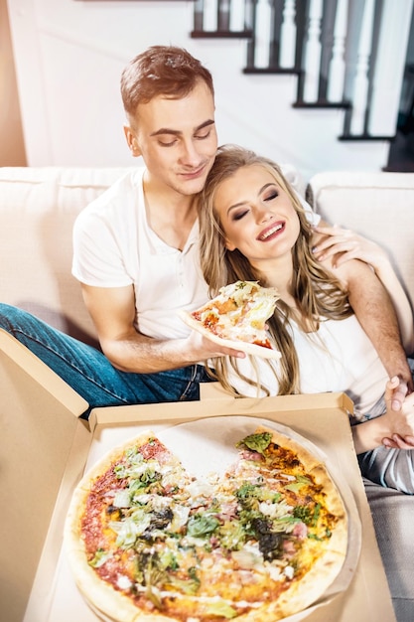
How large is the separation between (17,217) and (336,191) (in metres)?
0.84

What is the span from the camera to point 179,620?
86 centimetres

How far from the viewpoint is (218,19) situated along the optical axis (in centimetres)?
138

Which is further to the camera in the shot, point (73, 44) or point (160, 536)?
point (73, 44)

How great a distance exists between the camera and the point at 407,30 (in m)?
1.53

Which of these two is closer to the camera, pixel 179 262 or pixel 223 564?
pixel 223 564

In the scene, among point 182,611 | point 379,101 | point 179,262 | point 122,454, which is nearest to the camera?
point 182,611

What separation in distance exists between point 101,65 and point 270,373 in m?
0.86

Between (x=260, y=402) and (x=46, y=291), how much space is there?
72 centimetres

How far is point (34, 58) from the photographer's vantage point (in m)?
1.44

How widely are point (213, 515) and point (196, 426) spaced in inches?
7.9

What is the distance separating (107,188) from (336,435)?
0.85 metres

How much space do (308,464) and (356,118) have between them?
3.72 feet

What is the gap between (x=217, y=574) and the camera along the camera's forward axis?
0.92 m

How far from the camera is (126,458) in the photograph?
110 cm

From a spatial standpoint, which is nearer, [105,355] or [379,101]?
[105,355]

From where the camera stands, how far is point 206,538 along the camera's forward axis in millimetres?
968

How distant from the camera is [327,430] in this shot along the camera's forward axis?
1121 mm

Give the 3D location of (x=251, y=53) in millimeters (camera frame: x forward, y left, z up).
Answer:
(1461, -115, 666)

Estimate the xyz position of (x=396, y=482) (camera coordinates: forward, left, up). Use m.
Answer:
(1.22, -0.41, -0.37)

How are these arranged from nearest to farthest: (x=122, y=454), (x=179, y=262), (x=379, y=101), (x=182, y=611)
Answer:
1. (x=182, y=611)
2. (x=122, y=454)
3. (x=179, y=262)
4. (x=379, y=101)

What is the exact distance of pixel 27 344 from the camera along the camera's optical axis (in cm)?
130

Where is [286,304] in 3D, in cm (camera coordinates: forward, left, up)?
(131, -18, 1)
